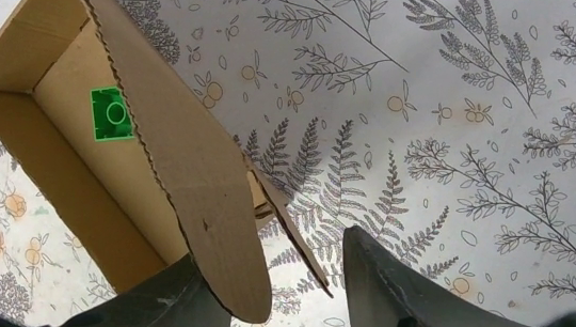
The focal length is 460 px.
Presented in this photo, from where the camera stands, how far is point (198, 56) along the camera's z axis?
0.939 ft

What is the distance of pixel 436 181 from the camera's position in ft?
0.827

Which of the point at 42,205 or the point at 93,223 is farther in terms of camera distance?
the point at 42,205

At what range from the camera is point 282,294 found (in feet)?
0.920

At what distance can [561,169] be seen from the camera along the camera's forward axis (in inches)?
9.24

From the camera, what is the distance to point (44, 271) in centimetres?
33.0

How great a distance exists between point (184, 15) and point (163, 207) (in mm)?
121

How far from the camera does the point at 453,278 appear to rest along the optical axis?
9.93 inches

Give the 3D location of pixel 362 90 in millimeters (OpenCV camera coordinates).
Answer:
(42, -41, 260)

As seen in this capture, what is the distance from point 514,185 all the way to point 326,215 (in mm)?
103

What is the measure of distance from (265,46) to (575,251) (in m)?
0.203

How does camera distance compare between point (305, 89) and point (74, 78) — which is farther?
point (74, 78)

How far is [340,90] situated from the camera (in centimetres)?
26.4

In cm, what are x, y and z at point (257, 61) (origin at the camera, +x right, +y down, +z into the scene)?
(-1.8, -6.0, 27.6)

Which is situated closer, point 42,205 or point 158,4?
point 158,4

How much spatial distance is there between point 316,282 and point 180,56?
16.2 cm

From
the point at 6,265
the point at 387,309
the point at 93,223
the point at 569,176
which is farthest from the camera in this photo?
the point at 6,265

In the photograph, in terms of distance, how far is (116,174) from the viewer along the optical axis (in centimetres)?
30.0

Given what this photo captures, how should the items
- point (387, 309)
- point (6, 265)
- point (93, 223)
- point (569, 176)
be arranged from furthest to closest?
1. point (6, 265)
2. point (93, 223)
3. point (569, 176)
4. point (387, 309)

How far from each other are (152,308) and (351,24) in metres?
0.216

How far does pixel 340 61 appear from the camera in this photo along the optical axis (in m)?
0.263

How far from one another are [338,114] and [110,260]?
0.509 ft

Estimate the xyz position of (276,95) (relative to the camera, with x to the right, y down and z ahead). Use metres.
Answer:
(-0.007, -0.040, 0.274)
